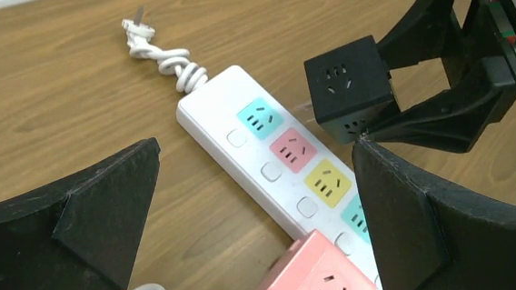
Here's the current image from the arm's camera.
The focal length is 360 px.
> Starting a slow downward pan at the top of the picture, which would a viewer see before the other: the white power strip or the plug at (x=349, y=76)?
The plug.
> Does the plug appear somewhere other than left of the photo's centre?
Yes.
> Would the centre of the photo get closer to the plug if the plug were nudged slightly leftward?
Yes.
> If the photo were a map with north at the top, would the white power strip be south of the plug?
Yes.
